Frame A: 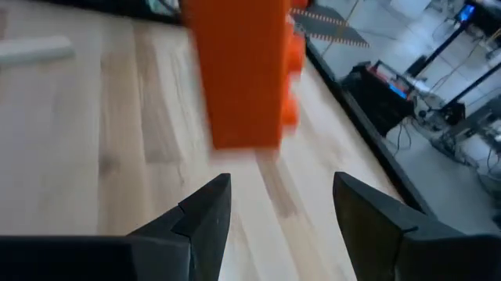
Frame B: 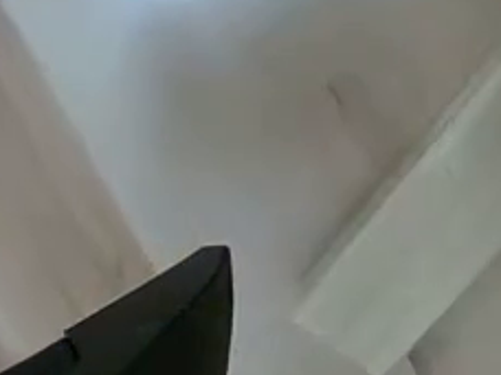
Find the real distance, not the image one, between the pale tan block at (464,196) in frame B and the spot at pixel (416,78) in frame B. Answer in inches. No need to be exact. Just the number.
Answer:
1
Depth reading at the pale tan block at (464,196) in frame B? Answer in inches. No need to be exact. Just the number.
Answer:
6
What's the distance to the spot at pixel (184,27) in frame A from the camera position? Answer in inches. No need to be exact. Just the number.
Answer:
19
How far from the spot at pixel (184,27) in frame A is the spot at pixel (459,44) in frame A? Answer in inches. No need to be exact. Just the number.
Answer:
148
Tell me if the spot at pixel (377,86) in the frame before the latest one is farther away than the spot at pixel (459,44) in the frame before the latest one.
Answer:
No
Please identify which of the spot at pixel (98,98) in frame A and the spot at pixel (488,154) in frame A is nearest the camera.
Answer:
spot at pixel (98,98) in frame A
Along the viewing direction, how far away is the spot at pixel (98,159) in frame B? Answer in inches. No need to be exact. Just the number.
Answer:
6
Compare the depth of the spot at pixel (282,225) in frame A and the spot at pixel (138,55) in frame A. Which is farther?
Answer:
spot at pixel (138,55) in frame A
